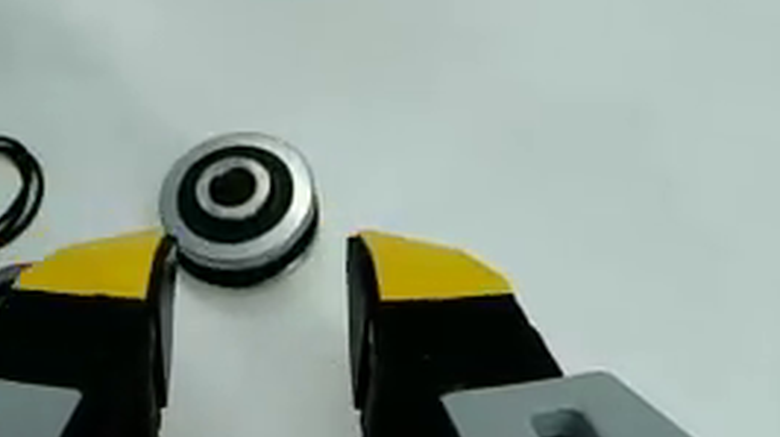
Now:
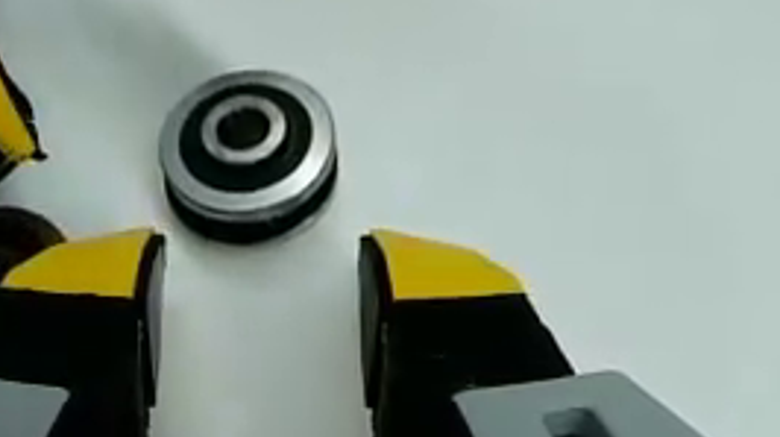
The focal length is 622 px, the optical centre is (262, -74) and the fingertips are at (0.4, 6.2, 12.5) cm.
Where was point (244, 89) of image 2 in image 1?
[233, 151]
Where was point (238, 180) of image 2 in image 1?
[230, 233]
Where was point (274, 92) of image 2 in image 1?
[259, 152]
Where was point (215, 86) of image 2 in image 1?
[207, 148]
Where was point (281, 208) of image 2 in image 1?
[269, 255]
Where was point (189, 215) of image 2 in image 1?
[187, 263]
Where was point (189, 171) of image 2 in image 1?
[186, 225]
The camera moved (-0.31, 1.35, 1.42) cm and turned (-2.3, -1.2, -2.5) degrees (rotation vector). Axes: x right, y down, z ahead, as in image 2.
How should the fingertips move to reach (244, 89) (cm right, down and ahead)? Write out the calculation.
Same point in image 1: (233, 151)
Lens distortion: too large to triangulate
Depth ≈ 15.1 cm
Right of the camera = (x - centre x) × depth / focal length = (244 - 262) × 15.1 / 622 = -0.4 cm
Down from the camera = (y - centre y) × depth / focal length = (89 - (-74)) × 15.1 / 622 = 4.0 cm
Offset = (right, down, depth) - fingertips = (-0.4, 4.0, 15.1) - (0.4, 6.2, 12.5) = (-0.8, -2.2, 2.6) cm
Would the fingertips close on that exact spot? no
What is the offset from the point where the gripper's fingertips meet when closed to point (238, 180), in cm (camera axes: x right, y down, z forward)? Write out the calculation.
Same point in image 1: (230, 233)
Lens distortion: too large to triangulate
Depth ≈ 13.1 cm
Right of the camera ≈ -0.5 cm
Down from the camera ≈ 5.7 cm
Offset = (right, down, depth) - fingertips = (-0.5, 5.7, 13.1) - (0.4, 6.2, 12.5) = (-0.9, -0.5, 0.6) cm
Would the fingertips close on that exact spot? maybe
